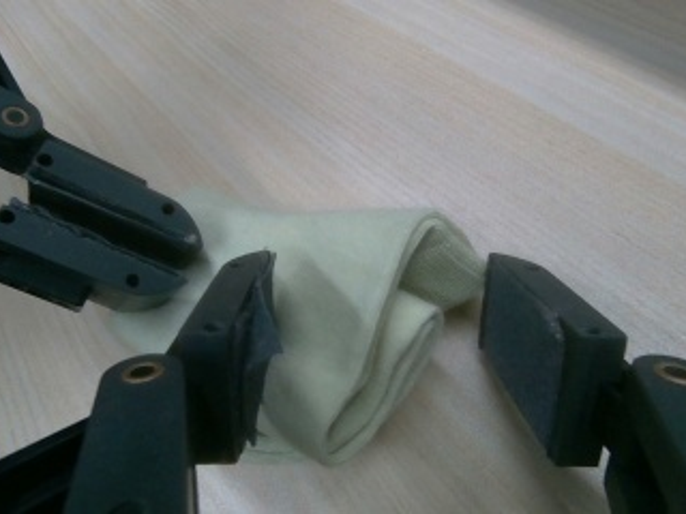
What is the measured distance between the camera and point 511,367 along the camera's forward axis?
85 millimetres

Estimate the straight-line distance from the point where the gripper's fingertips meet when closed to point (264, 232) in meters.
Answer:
0.03

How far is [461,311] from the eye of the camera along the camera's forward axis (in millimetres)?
115

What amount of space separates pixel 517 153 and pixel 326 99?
2.69 inches

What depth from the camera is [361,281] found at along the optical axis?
9.5 cm

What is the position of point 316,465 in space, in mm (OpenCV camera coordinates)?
(-7, 52, 115)

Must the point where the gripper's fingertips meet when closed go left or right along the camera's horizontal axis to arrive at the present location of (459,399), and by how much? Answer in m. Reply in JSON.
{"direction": "right", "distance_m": 0.021}

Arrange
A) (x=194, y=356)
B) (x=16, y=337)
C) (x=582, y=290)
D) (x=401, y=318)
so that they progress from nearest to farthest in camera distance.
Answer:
(x=194, y=356)
(x=401, y=318)
(x=582, y=290)
(x=16, y=337)

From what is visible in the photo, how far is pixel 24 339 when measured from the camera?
0.521 ft

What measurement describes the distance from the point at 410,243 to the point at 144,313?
7.5cm

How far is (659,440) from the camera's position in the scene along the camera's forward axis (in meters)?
0.05

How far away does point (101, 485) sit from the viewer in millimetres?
46

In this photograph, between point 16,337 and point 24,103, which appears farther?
point 16,337

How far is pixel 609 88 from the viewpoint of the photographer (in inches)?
5.28

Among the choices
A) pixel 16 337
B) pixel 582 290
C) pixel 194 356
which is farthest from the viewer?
pixel 16 337

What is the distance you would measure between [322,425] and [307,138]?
9.8 centimetres

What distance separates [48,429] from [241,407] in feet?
0.34

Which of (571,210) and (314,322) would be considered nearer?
(314,322)

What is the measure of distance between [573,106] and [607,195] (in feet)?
0.10

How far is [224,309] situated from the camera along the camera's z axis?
7.3 centimetres

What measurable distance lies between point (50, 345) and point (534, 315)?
15.3cm

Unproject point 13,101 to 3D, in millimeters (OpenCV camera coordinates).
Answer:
(-75, -36, 105)

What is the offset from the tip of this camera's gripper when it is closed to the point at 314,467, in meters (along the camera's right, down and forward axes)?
(-0.014, 0.046, 0.003)

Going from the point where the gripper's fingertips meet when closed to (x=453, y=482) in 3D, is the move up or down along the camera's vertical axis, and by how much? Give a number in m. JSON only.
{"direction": "down", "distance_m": 0.044}

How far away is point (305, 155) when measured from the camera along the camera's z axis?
0.16m

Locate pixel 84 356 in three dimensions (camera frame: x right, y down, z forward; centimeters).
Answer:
(-8.3, 3.2, 14.9)

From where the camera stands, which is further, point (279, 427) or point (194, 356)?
point (279, 427)
